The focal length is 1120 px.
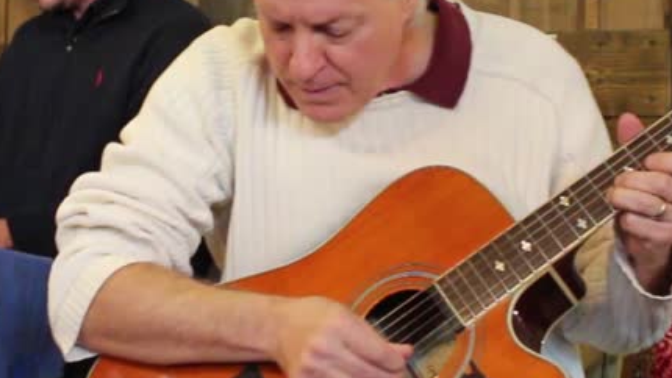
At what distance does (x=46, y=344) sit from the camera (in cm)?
182

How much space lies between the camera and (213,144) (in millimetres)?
1410

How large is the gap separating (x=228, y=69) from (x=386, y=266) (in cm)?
36

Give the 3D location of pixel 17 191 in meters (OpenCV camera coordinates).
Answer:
(-0.63, 0.00, 2.20)

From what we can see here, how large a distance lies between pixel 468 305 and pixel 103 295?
0.42 meters

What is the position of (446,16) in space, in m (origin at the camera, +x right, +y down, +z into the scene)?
(0.14, -0.22, 1.45)

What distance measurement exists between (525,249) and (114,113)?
1.10 meters

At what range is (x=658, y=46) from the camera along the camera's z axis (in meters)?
2.06

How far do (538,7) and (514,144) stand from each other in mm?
872

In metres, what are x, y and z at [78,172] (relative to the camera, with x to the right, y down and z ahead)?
(-0.49, -0.03, 2.12)

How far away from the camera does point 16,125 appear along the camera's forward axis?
2277mm

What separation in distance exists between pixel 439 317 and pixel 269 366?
0.20 m

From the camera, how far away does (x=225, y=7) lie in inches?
98.4

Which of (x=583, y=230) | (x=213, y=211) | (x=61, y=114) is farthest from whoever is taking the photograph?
(x=61, y=114)

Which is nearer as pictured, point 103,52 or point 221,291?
point 221,291

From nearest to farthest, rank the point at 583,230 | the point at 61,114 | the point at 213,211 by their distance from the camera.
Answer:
the point at 583,230 < the point at 213,211 < the point at 61,114

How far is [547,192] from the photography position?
1.39 meters

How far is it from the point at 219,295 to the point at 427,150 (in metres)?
0.32

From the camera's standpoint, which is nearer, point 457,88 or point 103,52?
point 457,88

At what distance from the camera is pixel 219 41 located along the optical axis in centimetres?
148

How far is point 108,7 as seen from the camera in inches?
87.8

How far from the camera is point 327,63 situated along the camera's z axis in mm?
1298
